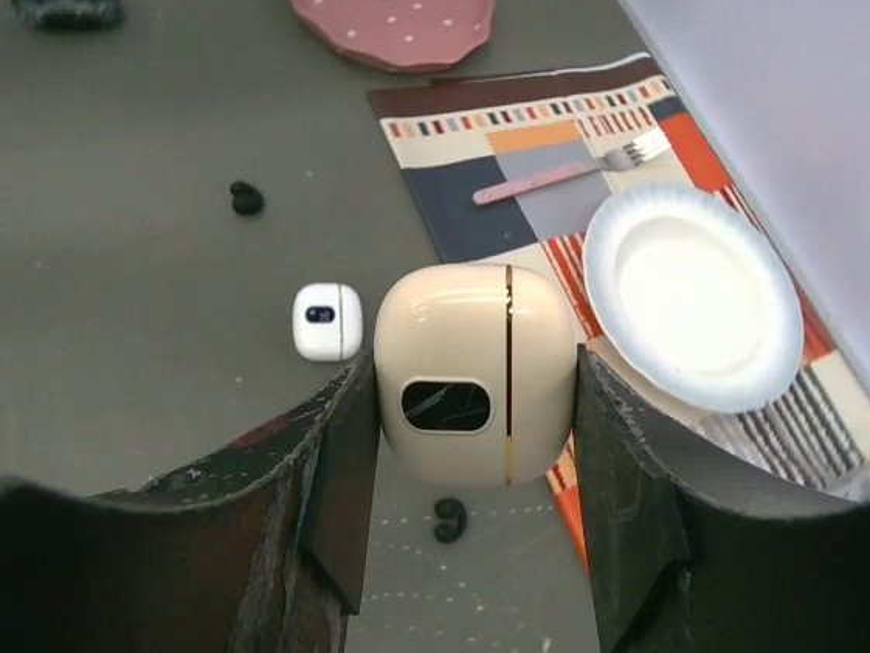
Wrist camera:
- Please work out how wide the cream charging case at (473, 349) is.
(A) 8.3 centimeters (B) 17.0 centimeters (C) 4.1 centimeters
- C
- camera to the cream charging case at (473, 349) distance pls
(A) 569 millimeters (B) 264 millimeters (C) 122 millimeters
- C
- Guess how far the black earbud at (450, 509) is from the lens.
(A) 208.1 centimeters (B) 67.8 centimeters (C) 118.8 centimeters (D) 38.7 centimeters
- D
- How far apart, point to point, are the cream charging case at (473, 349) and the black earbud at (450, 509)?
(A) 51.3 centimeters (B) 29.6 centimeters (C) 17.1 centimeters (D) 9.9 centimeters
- B
